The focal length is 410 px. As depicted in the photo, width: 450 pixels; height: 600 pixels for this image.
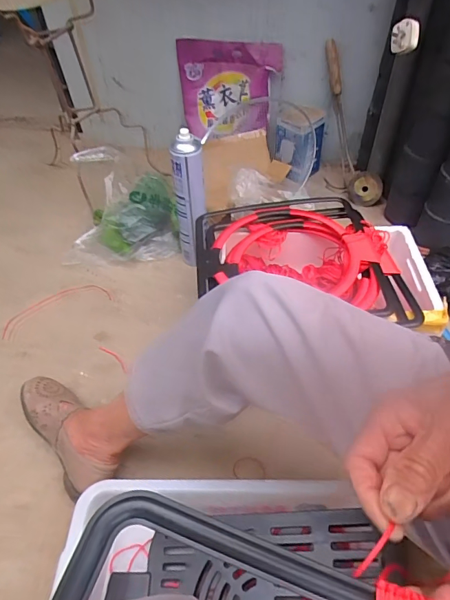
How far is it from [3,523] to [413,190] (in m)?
1.066

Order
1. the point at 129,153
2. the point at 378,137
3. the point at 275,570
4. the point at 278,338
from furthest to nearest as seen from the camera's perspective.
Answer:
the point at 129,153 → the point at 378,137 → the point at 278,338 → the point at 275,570

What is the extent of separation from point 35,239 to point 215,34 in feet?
2.971

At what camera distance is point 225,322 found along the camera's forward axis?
0.390m

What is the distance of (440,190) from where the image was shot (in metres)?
0.939

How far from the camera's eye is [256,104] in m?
1.145

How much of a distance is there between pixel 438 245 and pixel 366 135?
37.9 cm

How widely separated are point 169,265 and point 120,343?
259mm

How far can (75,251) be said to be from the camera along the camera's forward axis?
1.031 m

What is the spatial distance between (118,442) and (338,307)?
381mm

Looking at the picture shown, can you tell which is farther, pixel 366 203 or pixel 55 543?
pixel 366 203

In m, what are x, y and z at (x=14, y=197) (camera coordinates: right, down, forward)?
(-0.665, -0.325, 1.281)

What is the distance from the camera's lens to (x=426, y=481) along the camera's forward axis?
0.220 m

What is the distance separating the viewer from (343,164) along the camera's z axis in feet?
4.297

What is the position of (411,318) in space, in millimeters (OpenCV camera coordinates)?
(312, 30, 679)

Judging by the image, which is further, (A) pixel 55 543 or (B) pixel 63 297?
(B) pixel 63 297

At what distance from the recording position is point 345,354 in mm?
361

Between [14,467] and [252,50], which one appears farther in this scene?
[252,50]

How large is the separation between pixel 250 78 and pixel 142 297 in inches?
28.02

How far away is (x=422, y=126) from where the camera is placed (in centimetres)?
88.7

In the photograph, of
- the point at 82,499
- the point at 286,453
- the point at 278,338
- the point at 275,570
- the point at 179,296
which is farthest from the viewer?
the point at 179,296

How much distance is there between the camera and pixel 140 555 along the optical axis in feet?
1.949

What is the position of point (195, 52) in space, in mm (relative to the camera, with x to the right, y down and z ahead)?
(-85, -706, 1159)
